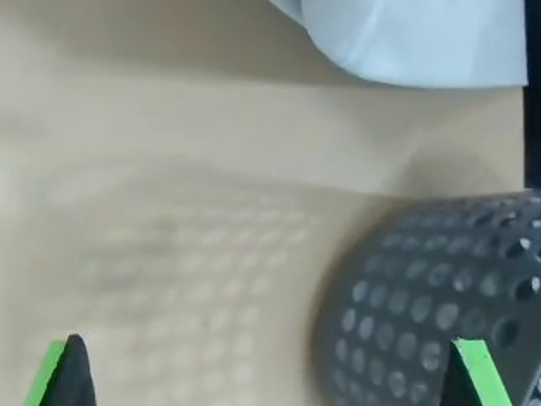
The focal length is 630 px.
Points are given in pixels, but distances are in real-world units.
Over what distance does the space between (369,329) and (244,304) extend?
0.082 metres

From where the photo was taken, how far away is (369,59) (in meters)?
0.415

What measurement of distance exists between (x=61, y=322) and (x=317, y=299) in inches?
6.85

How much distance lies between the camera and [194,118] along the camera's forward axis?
37.2cm

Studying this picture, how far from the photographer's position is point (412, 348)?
32.7cm

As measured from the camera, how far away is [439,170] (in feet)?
1.544

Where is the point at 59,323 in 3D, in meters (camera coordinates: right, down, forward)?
(-0.121, 0.070, 0.343)

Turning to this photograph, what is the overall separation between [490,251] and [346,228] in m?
0.130

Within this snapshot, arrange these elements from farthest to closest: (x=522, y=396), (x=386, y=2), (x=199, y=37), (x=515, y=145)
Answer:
(x=515, y=145) > (x=386, y=2) > (x=199, y=37) > (x=522, y=396)

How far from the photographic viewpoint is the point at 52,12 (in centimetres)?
32.4

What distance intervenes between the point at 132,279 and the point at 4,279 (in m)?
0.076

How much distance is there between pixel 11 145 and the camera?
32.1 cm

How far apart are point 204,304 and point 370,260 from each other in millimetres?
112

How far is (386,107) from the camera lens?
44.0 centimetres

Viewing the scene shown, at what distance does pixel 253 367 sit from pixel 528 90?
0.357 metres

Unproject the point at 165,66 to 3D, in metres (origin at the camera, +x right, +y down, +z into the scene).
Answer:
(-0.062, -0.080, 0.359)

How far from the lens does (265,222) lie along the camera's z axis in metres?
0.402

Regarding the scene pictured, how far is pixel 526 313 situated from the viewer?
26.8 centimetres

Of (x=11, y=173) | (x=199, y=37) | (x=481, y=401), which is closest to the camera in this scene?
(x=481, y=401)

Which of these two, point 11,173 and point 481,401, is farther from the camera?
point 11,173

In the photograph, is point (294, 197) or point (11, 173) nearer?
point (11, 173)

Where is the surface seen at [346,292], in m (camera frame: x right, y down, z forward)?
(0.050, 0.059, 0.407)

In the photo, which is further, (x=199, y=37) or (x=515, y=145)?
(x=515, y=145)
